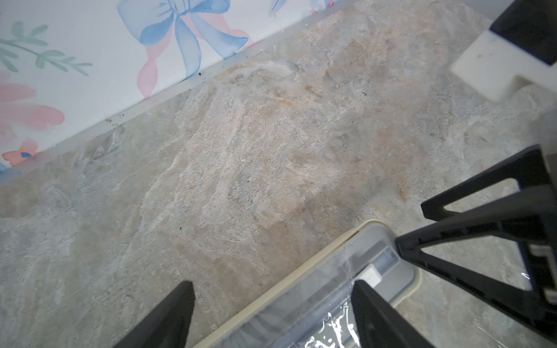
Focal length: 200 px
How far is the wrap box @ <379, 237> from where the fingertips are? About 9.7 centimetres from the wrap box @ <379, 237>.
